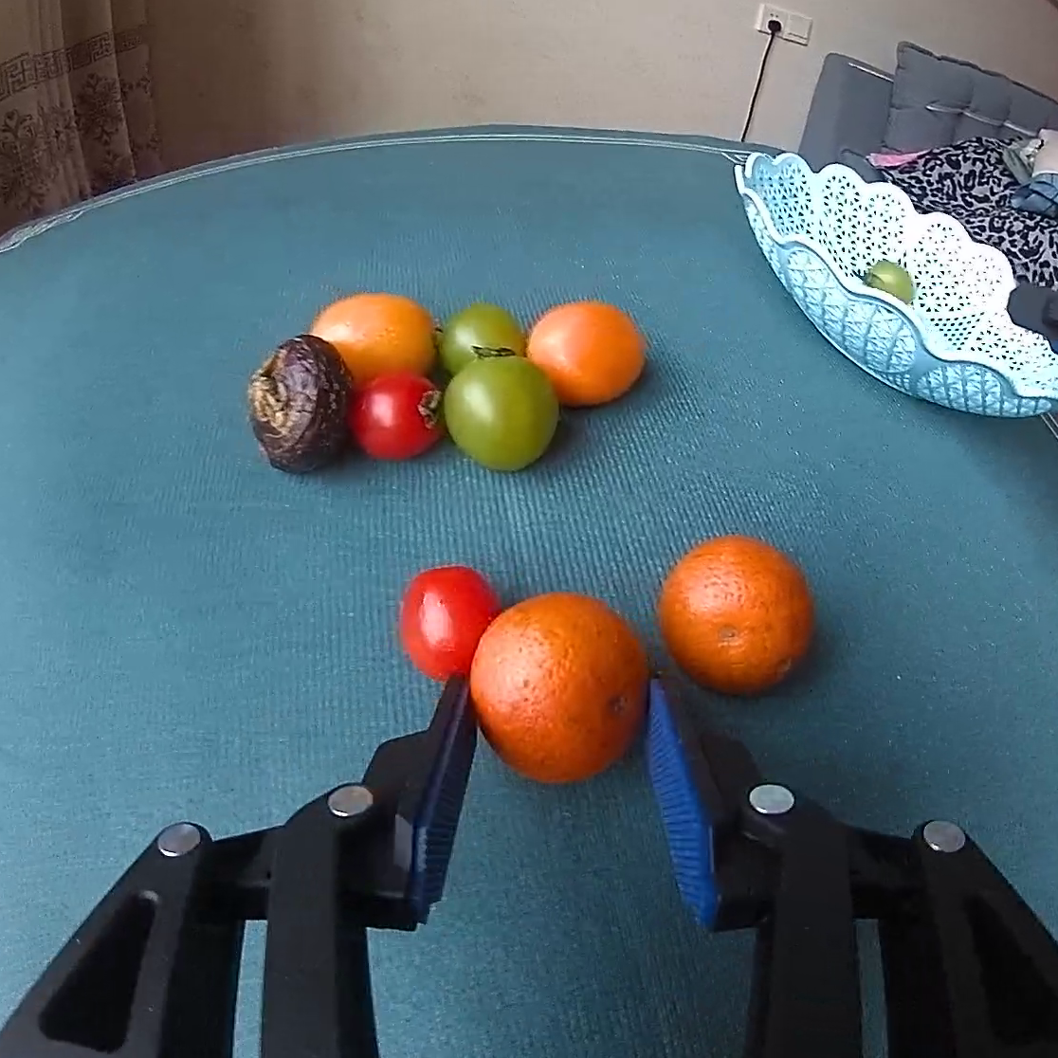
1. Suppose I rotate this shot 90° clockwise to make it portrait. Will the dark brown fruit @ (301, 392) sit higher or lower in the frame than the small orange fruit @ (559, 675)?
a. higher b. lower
a
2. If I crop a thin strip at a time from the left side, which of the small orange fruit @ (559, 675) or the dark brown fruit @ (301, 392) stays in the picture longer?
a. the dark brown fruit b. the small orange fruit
b
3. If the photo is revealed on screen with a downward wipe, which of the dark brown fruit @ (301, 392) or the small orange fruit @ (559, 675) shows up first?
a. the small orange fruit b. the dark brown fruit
b
